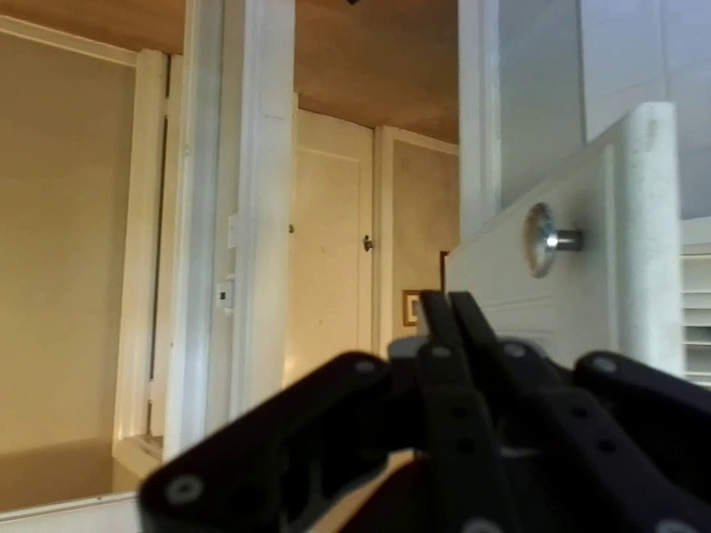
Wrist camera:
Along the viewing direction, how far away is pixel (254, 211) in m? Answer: about 1.64 m
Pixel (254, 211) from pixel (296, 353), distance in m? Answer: about 1.68 m
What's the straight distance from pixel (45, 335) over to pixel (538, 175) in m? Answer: about 2.47 m
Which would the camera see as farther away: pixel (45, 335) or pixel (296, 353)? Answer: pixel (296, 353)
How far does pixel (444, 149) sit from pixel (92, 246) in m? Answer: about 2.48 m
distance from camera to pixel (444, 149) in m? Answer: about 4.00 m
